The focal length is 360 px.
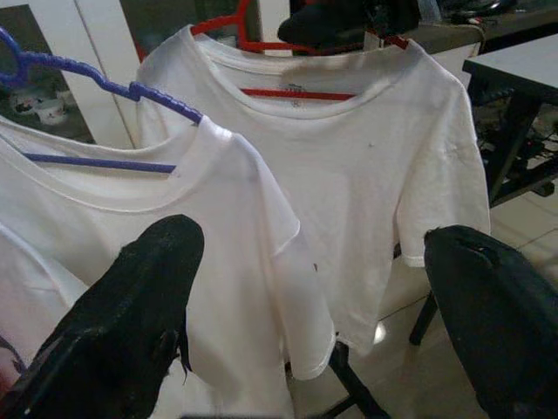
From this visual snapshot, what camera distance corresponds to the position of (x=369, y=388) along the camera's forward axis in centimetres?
87.5

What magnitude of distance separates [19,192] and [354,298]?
1.522 ft

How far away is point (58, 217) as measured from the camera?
0.29 metres

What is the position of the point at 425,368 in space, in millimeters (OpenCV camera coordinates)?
(368, 403, 899)

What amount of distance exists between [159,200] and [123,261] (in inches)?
8.50

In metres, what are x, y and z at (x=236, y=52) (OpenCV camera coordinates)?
(-0.045, -0.159, 0.358)

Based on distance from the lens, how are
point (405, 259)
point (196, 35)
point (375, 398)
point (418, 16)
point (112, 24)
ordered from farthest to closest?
1. point (375, 398)
2. point (112, 24)
3. point (405, 259)
4. point (196, 35)
5. point (418, 16)

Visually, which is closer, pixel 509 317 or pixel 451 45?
pixel 509 317

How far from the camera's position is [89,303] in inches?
2.54

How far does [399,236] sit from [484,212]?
0.352 feet

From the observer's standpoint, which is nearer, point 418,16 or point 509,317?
point 509,317

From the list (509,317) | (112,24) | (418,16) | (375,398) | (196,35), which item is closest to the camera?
(509,317)

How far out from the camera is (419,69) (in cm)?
32.4

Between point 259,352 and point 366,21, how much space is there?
0.35 meters

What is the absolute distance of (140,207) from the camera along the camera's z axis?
11.27 inches

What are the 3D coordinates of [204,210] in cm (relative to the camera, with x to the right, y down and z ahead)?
(-6.0, 0.0, 28.1)

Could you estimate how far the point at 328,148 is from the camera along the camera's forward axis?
400 millimetres

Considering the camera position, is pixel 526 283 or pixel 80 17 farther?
pixel 80 17

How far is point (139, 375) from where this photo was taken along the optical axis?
0.07 metres

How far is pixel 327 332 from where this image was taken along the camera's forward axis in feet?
1.17

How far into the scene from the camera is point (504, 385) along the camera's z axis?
0.07m

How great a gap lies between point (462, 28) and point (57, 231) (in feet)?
3.70

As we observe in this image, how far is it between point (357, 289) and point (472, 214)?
0.21 metres
